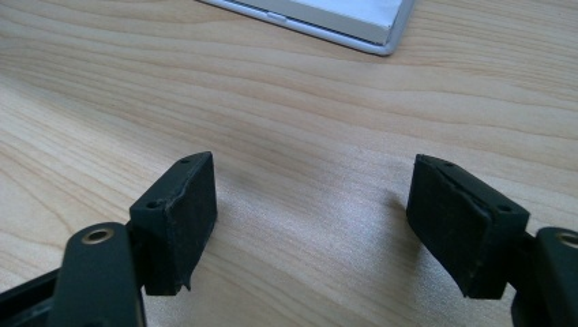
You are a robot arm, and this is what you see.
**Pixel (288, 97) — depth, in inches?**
5.1 inches

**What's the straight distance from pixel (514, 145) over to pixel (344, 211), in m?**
0.077 metres

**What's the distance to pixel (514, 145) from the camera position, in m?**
0.118 metres

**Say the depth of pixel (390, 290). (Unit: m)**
0.092 metres

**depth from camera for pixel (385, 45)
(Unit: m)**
0.136 metres

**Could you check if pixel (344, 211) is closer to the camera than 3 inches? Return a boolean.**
false

